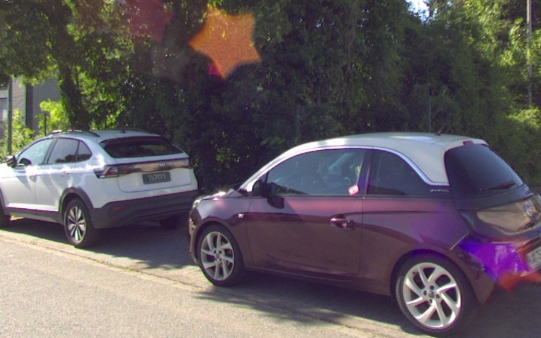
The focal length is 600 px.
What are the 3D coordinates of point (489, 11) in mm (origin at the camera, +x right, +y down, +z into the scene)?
(8141, -5700, 21809)

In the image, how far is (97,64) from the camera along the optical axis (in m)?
14.2

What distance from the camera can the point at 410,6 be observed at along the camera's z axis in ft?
43.0

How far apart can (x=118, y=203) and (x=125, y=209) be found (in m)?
0.11

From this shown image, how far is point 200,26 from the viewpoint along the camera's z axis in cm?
1210

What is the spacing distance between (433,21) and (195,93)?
7.60 metres

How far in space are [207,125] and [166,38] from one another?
3.06 metres

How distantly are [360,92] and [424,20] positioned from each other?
506 centimetres

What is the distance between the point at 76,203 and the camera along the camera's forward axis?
8.43 metres

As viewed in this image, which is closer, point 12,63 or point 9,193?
point 9,193

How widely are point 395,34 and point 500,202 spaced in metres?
9.02

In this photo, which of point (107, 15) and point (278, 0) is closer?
point (107, 15)

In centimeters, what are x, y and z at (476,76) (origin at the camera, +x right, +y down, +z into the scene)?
(534, -232, 1538)

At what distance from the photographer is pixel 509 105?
50.4ft

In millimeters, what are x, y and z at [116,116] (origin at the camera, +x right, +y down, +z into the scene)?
(-4016, -1339, 15756)

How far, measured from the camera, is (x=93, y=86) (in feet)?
56.4

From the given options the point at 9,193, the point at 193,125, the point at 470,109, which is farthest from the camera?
the point at 470,109

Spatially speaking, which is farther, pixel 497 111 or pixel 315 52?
pixel 497 111

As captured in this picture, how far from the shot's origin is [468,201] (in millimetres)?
4457

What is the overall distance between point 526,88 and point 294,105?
12909 mm

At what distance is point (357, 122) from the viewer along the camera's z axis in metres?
13.9

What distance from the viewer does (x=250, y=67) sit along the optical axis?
11115 millimetres

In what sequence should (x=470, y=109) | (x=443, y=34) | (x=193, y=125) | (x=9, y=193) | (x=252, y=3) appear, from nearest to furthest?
(x=9, y=193) → (x=252, y=3) → (x=193, y=125) → (x=470, y=109) → (x=443, y=34)
